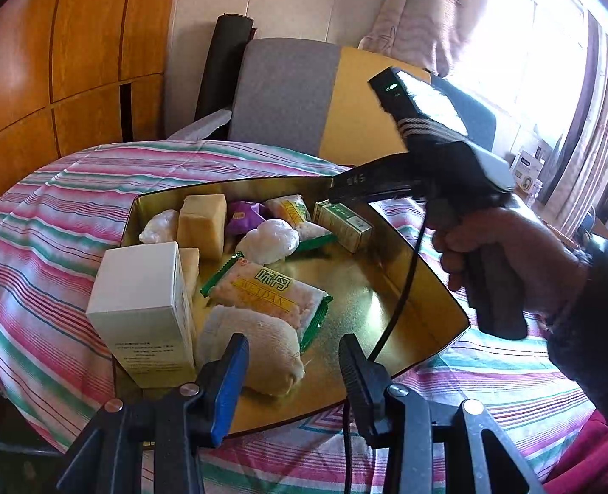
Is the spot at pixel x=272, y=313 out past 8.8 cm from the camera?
yes
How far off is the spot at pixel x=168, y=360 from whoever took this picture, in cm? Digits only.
13.2
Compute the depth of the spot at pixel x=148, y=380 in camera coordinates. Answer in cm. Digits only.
14.4
